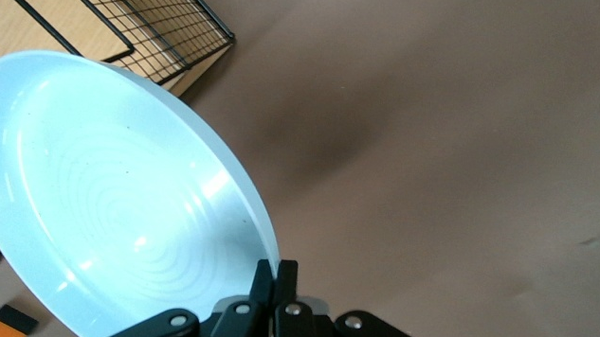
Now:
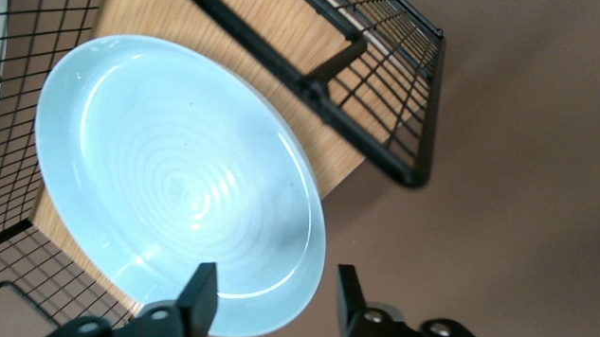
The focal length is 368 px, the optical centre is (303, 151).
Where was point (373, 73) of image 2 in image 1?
[135, 63]
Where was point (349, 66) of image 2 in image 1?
[119, 59]
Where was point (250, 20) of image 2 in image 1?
[91, 23]
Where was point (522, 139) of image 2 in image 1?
[281, 106]
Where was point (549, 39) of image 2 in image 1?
[291, 48]
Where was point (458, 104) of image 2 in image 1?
[245, 81]
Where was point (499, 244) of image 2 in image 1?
[272, 172]
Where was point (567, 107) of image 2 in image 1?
[302, 89]
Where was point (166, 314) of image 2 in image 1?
on the gripper
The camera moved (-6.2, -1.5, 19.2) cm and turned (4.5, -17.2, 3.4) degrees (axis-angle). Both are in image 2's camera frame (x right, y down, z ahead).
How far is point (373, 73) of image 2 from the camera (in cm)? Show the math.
Match in image 1: (135, 63)
Lens distortion: small
With the camera's turn undone = (135, 63) rotated by (-4.5, 17.2, -3.4) degrees = (253, 105)
Shift in x = 253 − 373 = -120 px
Pixels from centre = 253 − 303 = -50 px
Depth = (focal length × move right − pixels from centre × move ahead) ÷ shift = (368 × (-6.2) − (-50) × 19.2) ÷ (-120) = (-2281.6 − (-960)) ÷ (-120) = -1321.6 ÷ (-120) = 11.0 cm
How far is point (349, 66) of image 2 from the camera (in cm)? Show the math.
Match in image 1: (119, 59)
Lens distortion: small
With the camera's turn undone = (119, 59) rotated by (-4.5, 17.2, -3.4) degrees = (240, 103)
Shift in x = 240 − 349 = -109 px
Pixels from centre = 240 − 303 = -63 px
Depth = (focal length × move right − pixels from centre × move ahead) ÷ shift = (368 × (-6.2) − (-63) × 19.2) ÷ (-109) = (-2281.6 − (-1209.6)) ÷ (-109) = -1072 ÷ (-109) = 9.8 cm
